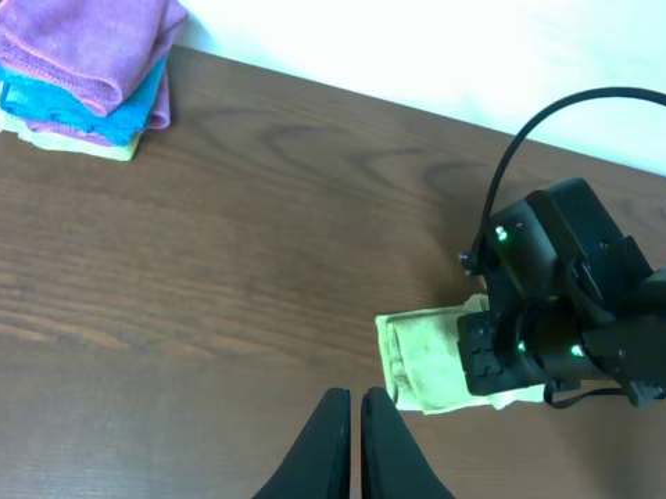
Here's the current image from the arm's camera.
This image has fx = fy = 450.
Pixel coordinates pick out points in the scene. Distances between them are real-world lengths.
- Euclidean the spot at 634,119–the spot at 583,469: 0.475 m.
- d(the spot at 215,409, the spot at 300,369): 0.085 m.
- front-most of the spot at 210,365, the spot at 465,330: The spot at 465,330.
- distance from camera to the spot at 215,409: 0.407 m.
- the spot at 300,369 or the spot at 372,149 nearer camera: The spot at 300,369.
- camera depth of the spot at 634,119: 0.618 m.
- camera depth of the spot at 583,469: 0.482 m.
